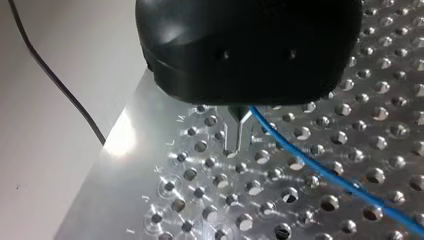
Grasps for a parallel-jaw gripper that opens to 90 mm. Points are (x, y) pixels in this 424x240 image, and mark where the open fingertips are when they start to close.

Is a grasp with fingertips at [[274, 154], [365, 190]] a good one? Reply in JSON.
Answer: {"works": false, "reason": "too_narrow"}

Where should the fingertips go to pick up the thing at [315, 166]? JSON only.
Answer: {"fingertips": [[255, 143], [393, 206]]}

